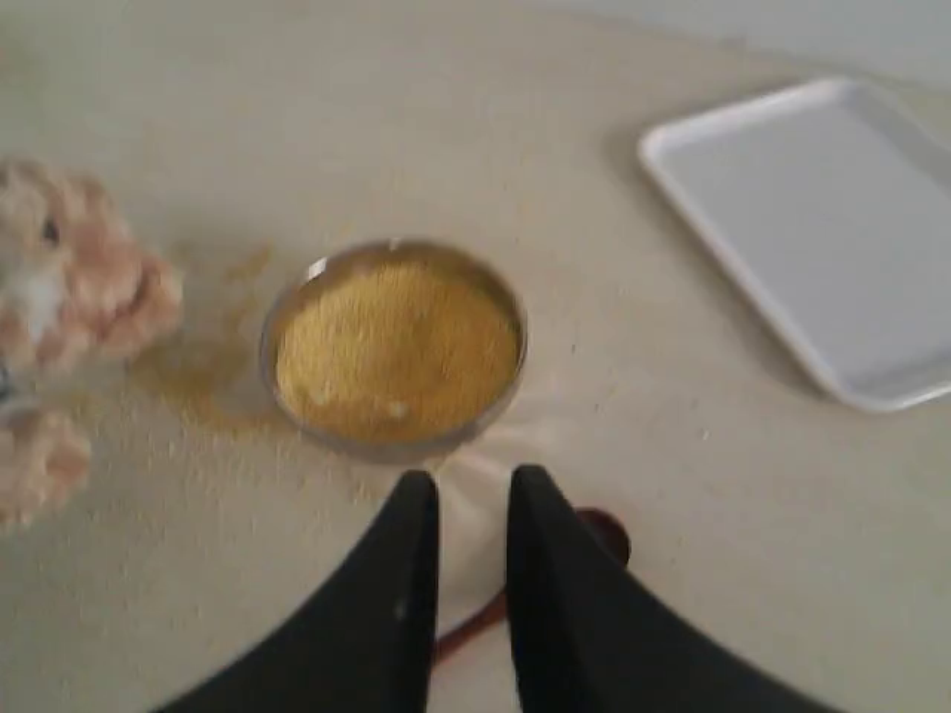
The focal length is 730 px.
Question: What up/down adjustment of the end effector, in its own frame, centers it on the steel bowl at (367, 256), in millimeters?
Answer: You'd move 39 millimeters down.

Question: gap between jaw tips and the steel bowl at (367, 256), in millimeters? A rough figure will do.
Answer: The steel bowl is 327 millimeters away.

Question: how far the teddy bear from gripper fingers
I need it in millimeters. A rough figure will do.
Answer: Approximately 302 millimeters.

